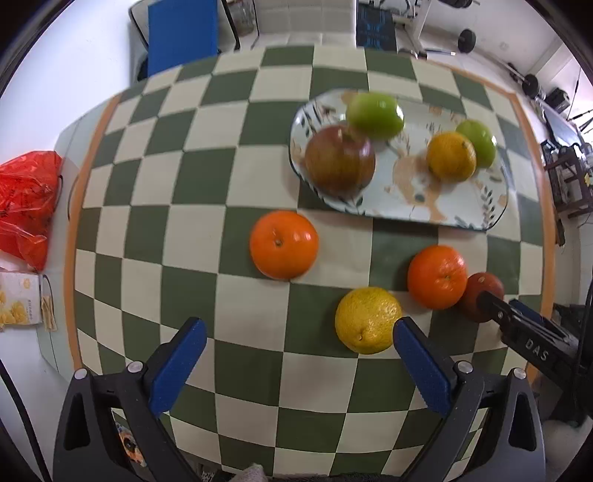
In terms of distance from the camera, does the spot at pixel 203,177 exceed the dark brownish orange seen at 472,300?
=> Yep.
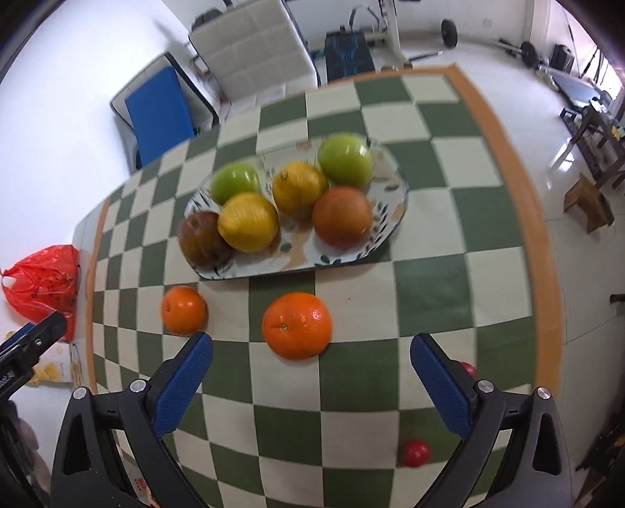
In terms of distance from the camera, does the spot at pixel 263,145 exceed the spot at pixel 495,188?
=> Yep.
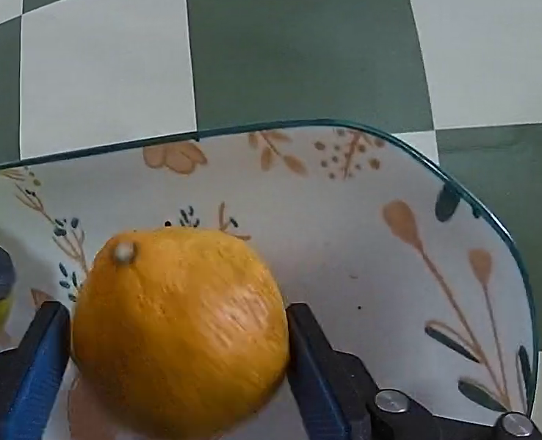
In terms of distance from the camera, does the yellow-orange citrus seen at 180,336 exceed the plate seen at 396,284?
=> Nope.
